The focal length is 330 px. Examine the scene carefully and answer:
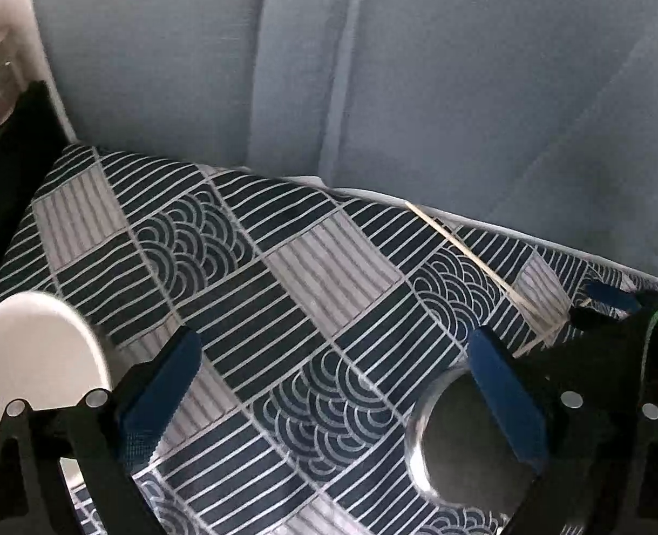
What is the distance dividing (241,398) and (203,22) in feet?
0.737

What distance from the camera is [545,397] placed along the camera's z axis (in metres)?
0.069

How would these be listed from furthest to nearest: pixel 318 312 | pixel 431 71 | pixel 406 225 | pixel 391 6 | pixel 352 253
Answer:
pixel 406 225 → pixel 352 253 → pixel 318 312 → pixel 431 71 → pixel 391 6

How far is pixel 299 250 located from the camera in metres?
0.238

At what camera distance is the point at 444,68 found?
0.155 metres

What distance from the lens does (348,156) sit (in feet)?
0.768

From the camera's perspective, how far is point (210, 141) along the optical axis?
0.756ft

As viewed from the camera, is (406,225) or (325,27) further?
(406,225)

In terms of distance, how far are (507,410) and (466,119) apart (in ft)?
0.576

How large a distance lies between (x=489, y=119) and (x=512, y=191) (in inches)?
3.29

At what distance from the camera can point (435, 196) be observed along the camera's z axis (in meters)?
0.263

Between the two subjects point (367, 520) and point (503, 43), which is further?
point (367, 520)

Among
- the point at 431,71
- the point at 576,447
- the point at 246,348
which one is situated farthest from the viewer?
the point at 246,348

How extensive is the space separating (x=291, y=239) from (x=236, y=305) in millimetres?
63

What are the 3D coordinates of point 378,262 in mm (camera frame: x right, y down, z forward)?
(37, -3, 249)

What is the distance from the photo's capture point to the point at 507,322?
25.8 centimetres

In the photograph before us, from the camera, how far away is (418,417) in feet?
0.670

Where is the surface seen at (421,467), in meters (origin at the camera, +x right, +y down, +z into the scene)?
(0.060, 0.133, 0.184)

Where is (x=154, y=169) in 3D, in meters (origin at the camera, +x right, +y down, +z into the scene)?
(-0.141, -0.076, 0.233)

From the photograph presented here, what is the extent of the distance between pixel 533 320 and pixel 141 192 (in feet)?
1.167

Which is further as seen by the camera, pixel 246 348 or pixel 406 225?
pixel 406 225

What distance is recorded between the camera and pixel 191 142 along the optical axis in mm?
232

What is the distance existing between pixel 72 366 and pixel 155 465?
8.3 cm
